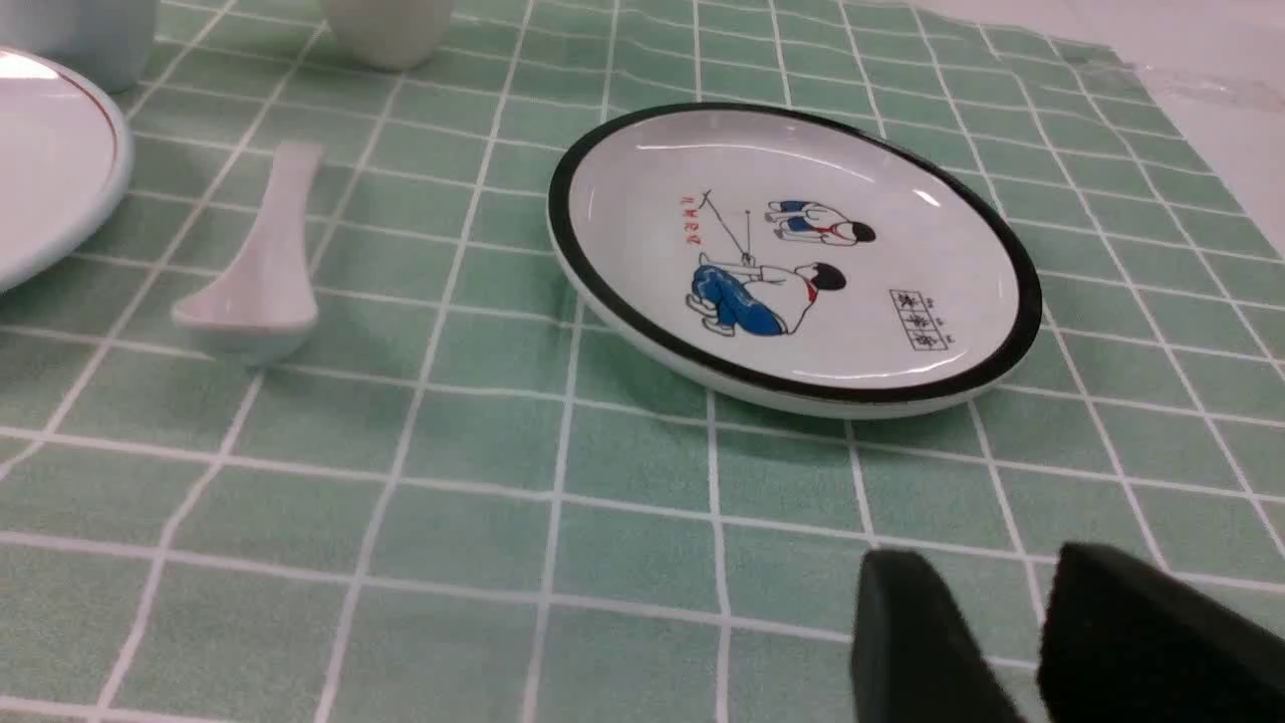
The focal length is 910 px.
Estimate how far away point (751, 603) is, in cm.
25.6
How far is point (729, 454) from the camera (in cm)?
29.5
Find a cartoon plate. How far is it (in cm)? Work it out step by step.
Location: (794, 256)
Endpoints: (548, 200), (1039, 323)
Apparent span = sqrt((1039 - 548)^2 + (323 - 200)^2) = 506 px
True span: about 18.6 cm
Distance = focal length * true span / apparent span = 910 * 18.6 / 506 = 33.5 cm
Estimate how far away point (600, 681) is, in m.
0.232
